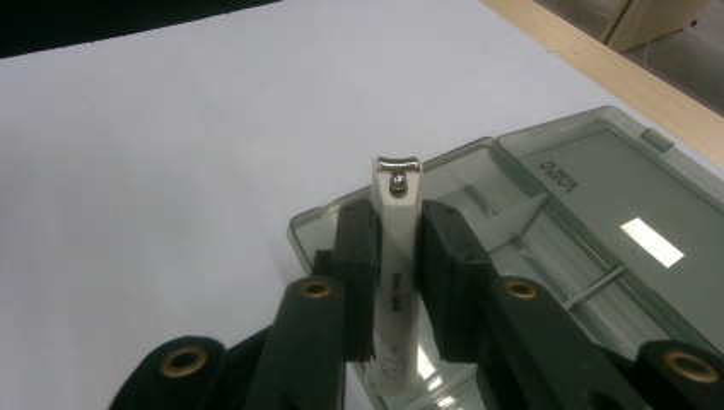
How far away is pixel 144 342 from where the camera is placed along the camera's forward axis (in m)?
0.184

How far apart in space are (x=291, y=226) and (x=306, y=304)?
0.116m

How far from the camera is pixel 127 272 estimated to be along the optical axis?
20.6 centimetres

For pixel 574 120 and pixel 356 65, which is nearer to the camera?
pixel 574 120

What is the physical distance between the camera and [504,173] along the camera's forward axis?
8.65 inches

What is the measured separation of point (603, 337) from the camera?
19.0cm

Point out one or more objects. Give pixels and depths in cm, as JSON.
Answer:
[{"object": "white nail clipper", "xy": [393, 257], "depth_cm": 8.5}]

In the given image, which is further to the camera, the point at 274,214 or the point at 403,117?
the point at 403,117

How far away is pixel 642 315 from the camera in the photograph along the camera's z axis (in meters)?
0.194

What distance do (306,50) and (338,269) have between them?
1.012 feet

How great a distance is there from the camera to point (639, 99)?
33.6 centimetres

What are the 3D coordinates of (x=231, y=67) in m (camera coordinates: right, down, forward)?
(-0.112, -0.118, 0.318)

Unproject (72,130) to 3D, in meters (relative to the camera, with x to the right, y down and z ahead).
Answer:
(-0.210, -0.054, 0.268)

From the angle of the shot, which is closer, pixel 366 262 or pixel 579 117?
pixel 366 262

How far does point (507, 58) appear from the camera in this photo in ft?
1.100

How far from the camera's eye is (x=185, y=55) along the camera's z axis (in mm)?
325

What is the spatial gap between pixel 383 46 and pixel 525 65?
0.128 metres

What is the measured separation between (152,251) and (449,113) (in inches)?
8.98
